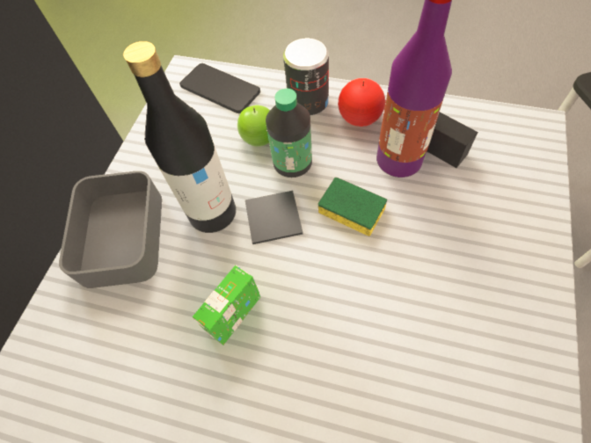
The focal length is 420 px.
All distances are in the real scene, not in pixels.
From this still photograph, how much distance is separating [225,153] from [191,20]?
1.74 metres

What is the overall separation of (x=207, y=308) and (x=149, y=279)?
152 millimetres

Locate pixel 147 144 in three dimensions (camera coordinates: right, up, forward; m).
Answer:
(-0.173, 0.090, 0.497)

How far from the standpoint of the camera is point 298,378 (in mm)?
540

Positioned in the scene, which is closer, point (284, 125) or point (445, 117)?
point (284, 125)

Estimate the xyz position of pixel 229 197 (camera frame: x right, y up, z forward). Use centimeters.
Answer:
(-9.6, 3.6, 62.6)

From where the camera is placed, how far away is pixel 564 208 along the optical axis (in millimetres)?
635

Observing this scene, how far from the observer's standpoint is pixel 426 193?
2.175 feet

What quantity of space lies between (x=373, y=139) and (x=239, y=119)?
228mm

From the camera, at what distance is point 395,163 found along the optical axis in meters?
0.65

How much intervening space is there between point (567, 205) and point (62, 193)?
105.1 cm

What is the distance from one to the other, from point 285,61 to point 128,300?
0.43 metres

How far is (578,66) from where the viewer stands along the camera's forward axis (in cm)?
184.1

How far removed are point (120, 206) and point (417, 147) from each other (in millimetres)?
470

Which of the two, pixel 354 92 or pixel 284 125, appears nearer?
pixel 284 125

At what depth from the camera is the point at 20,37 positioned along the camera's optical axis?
83.6 centimetres

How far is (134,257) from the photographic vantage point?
63.7 centimetres

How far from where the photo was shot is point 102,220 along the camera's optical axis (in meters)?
0.67

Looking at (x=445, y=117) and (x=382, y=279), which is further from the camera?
(x=445, y=117)

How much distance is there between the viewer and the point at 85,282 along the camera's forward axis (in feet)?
1.97

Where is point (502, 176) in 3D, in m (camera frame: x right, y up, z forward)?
(0.331, 0.072, 0.670)
